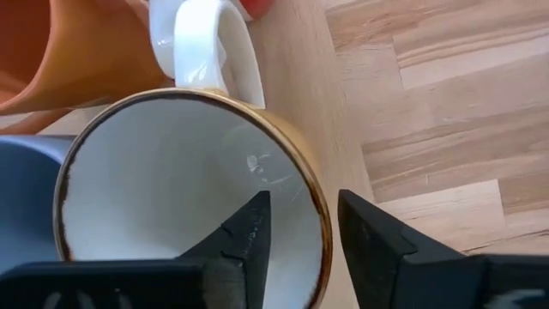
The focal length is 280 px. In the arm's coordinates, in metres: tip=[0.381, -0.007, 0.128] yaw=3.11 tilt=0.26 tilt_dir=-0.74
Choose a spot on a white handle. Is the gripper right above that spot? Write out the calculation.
White handle: pixel (206, 47)
Where the gripper would land: (306, 203)
Gap right in the picture ≈ -0.033 m
Gap up in the picture ≈ 0.057 m
Picture right, in the arm's axes = (cos(yaw), sin(yaw)) = (cos(3.11), sin(3.11)) = (-1.000, 0.032)
Picture up, in the arm's axes = (-sin(yaw), cos(yaw)) = (-0.032, -1.000)
Move = gap right × picture right + gap up × picture up = -0.033 × (-1.000, 0.032) + 0.057 × (-0.032, -1.000) = (0.031, -0.058) m
New position = tip + move = (0.381, -0.007) + (0.031, -0.058) = (0.412, -0.065) m
Length of the move = √(0.031² + (-0.058)²) = 0.066 m
Lined up (within 0.02 m)? 0.066 ≥ 0.02, so no
